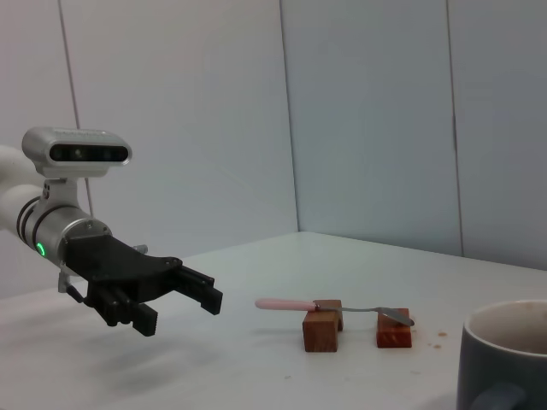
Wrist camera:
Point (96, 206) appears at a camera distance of 0.854 m.
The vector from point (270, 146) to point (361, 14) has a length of 0.303 m.
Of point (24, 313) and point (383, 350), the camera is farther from point (24, 313).
